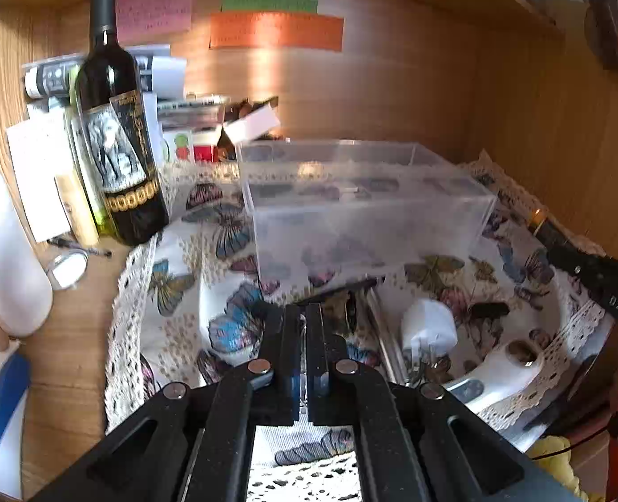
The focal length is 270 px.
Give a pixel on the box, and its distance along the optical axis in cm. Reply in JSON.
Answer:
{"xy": [362, 214], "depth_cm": 20.6}

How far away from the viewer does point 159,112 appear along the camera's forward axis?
0.801 feet

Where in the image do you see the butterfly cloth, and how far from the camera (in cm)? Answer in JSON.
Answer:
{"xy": [171, 281], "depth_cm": 22.2}

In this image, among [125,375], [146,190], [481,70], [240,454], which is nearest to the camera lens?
[240,454]

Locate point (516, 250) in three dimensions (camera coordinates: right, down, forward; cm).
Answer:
(28.5, 0.1, 29.6)

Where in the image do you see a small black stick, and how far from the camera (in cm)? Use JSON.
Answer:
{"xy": [489, 310], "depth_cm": 21.3}

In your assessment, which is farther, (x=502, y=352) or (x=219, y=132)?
(x=219, y=132)

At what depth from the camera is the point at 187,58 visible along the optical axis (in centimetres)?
30.1

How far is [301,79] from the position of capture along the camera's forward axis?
374 mm

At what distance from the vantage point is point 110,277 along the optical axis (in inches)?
8.92

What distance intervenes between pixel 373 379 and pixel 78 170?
341 mm

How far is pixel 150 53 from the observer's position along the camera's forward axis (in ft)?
0.643

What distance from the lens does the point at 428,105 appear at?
450 mm

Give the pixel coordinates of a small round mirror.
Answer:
[67, 267]

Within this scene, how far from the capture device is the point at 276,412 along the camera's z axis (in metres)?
0.062

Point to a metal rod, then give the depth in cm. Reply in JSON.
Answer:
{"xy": [382, 325], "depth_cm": 19.8}

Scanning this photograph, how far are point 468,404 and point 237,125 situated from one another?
38.1 cm

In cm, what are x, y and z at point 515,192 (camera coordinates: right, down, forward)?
(39.1, -10.6, 39.8)

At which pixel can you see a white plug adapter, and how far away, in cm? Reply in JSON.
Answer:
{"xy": [429, 325], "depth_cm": 16.3}

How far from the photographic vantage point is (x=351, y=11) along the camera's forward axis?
30.9 cm

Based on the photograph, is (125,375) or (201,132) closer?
(125,375)

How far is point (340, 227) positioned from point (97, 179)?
24.4cm

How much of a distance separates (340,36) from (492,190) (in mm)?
393
